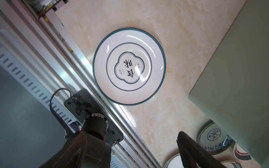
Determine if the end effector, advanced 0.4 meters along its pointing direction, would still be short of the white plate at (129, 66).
no

